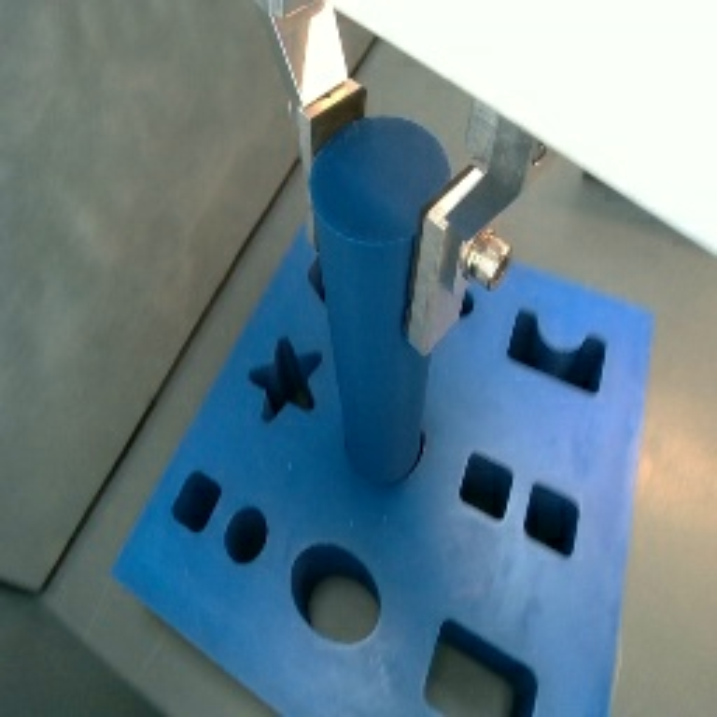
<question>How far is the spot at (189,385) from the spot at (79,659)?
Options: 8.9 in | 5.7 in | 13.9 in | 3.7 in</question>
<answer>5.7 in</answer>
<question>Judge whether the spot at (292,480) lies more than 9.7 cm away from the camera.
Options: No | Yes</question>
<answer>Yes</answer>
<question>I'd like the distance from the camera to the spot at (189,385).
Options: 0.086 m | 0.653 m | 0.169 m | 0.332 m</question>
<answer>0.332 m</answer>
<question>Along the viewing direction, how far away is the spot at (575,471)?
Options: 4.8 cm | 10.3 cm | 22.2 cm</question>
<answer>22.2 cm</answer>
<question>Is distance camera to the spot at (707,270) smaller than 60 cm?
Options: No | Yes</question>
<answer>Yes</answer>
